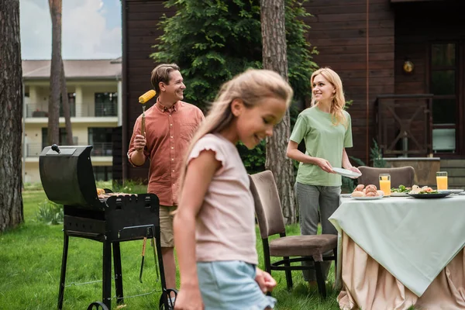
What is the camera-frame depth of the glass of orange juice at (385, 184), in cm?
517.2
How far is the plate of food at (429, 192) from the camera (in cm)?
482.8
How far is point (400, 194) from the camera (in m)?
5.160
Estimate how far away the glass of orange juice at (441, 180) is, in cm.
522.7
